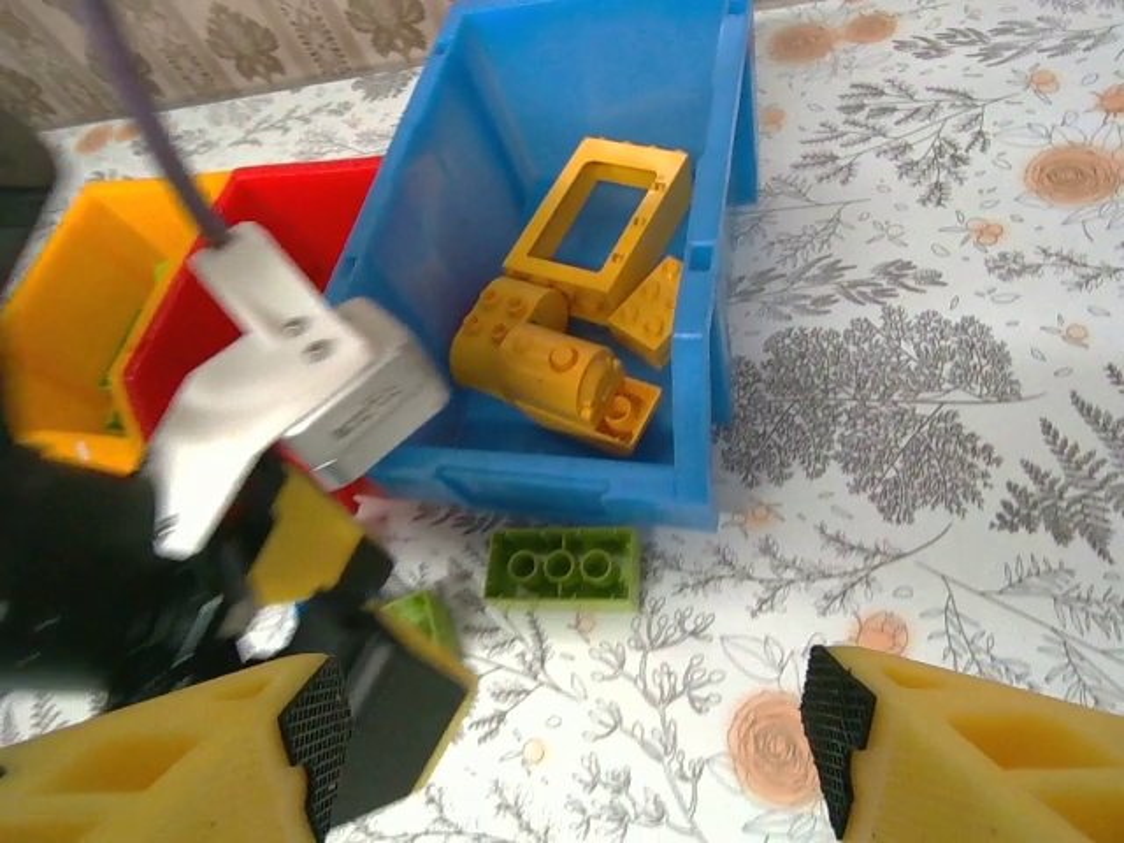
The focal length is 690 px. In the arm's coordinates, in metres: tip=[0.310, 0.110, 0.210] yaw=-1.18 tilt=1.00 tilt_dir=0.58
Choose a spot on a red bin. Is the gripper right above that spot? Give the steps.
Red bin: pixel (334, 194)
Spot straight below the gripper: (716, 772)
Gap right in the picture ~ -0.169 m
Gap up in the picture ~ 0.289 m
Picture right, in the arm's axes = (cos(yaw), sin(yaw)) = (cos(-1.18), sin(-1.18)) = (0.381, -0.925)
Picture up, in the arm's axes = (-sin(yaw), cos(yaw)) = (0.925, 0.381)
Move = gap right * picture right + gap up * picture up = -0.169 * (0.381, -0.925) + 0.289 * (0.925, 0.381) = (0.203, 0.266) m
Target = tip + move = (0.310, 0.110) + (0.203, 0.266) = (0.513, 0.376) m
Distance to move = sqrt(0.203**2 + 0.266**2) = 0.335 m
Lined up (within 0.02 m)? 0.335 >= 0.02, so no
